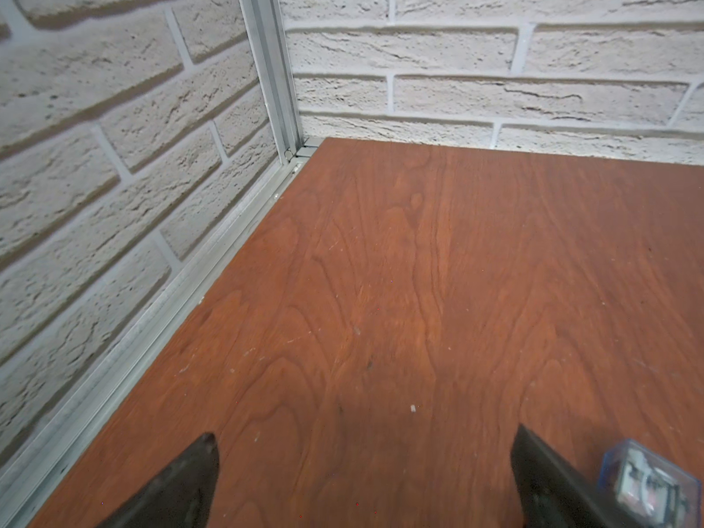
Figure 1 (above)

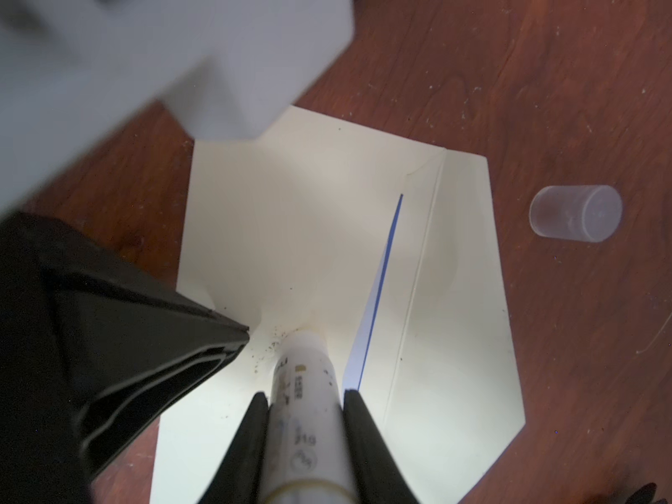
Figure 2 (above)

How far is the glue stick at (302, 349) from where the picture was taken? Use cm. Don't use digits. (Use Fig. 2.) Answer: eleven centimetres
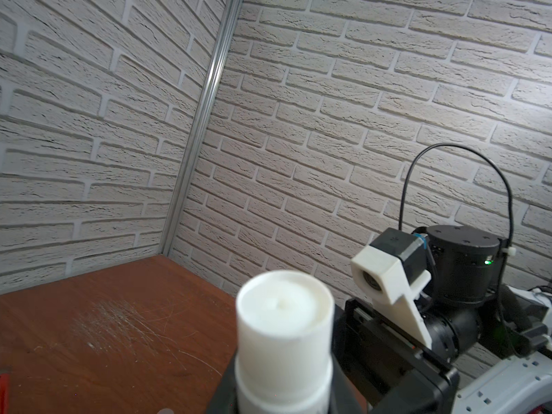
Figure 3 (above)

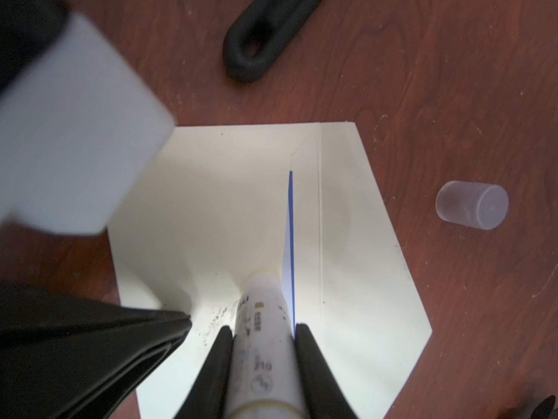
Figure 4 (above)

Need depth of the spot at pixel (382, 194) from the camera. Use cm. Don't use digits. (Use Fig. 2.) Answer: thirteen centimetres
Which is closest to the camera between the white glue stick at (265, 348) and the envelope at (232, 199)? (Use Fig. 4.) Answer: the white glue stick
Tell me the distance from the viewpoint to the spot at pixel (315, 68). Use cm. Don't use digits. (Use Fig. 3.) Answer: sixty-six centimetres
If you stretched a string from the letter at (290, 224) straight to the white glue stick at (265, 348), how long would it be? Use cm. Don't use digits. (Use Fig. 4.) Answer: seven centimetres
